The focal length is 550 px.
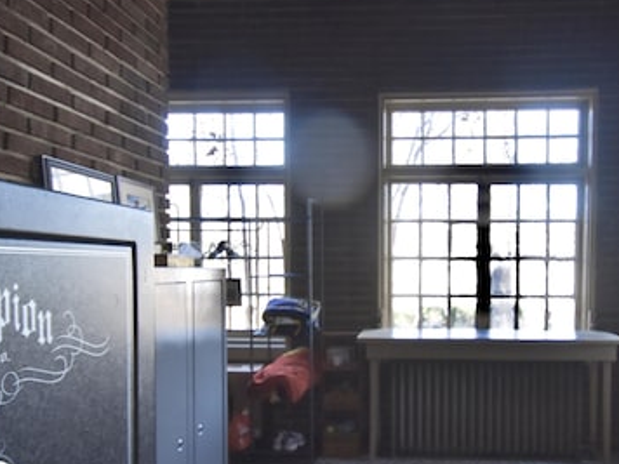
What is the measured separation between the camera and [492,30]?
13.6 feet

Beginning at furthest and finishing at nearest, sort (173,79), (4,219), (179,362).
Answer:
(173,79) → (179,362) → (4,219)

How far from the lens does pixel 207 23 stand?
463 centimetres

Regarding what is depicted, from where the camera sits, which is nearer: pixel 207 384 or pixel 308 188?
pixel 207 384

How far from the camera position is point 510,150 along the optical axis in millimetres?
4252

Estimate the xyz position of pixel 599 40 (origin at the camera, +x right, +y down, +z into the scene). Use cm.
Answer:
(222, -147, 398)

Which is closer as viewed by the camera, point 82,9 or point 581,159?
point 82,9

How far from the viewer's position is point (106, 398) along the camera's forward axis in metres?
0.93

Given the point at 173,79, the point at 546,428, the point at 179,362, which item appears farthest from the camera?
the point at 173,79

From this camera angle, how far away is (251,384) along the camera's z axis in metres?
3.61

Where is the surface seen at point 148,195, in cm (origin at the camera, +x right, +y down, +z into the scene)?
(-76, -17, 284)

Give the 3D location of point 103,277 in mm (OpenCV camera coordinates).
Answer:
(-319, 74, 926)

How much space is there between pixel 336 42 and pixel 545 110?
1.74 meters

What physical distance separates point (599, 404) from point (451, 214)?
1.87 meters

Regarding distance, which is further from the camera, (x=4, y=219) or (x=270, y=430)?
(x=270, y=430)

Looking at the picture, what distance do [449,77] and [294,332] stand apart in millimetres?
2298

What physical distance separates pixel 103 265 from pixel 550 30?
4.13 metres

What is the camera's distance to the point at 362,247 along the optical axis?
435cm

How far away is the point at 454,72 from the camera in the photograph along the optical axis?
4215 millimetres

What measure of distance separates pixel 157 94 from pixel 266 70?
5.58 feet

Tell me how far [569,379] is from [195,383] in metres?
2.79

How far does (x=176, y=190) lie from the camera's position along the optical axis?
482 centimetres

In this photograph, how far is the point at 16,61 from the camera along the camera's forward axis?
206cm
